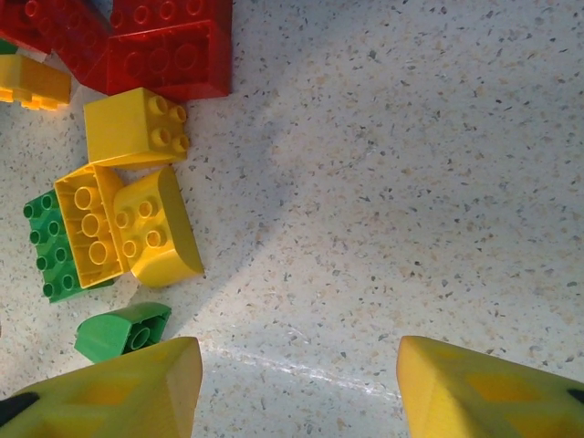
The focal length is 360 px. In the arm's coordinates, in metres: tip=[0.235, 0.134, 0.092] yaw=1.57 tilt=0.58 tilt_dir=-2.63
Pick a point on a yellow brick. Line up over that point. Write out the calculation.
Yellow brick: pixel (134, 127)
Going straight down, the gripper lands at: (350, 299)
Offset right in the picture ≈ -0.098 m
Offset up in the picture ≈ 0.085 m
Picture right, in the arm's axes = (cos(yaw), sin(yaw)) = (cos(1.57), sin(1.57)) = (0.001, 1.000)
Picture up, in the arm's axes = (-sin(yaw), cos(yaw)) = (-1.000, 0.001)
Move = offset right × picture right + offset up × picture up = -0.098 × (0.001, 1.000) + 0.085 × (-1.000, 0.001) = (-0.085, -0.098) m
Target = tip + move = (0.235, 0.134) + (-0.085, -0.098) = (0.150, 0.036) m
Distance to move = √((-0.085)² + (-0.098)²) = 0.130 m
Lined up before moving (within 0.02 m)? 0.130 ≥ 0.02, so no
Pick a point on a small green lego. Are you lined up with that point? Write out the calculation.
Small green lego: pixel (114, 333)
Going straight down, the gripper lands at: (350, 299)
Offset right in the picture ≈ -0.113 m
Offset up in the picture ≈ -0.017 m
Picture right, in the arm's axes = (cos(yaw), sin(yaw)) = (cos(1.57), sin(1.57)) = (0.001, 1.000)
Picture up, in the arm's axes = (-sin(yaw), cos(yaw)) = (-1.000, 0.001)
Move = offset right × picture right + offset up × picture up = -0.113 × (0.001, 1.000) + (-0.017) × (-1.000, 0.001) = (0.017, -0.113) m
Target = tip + move = (0.235, 0.134) + (0.017, -0.113) = (0.252, 0.021) m
Distance to move = √(0.017² + (-0.113)²) = 0.114 m
Lined up (within 0.02 m)? 0.114 ≥ 0.02, so no
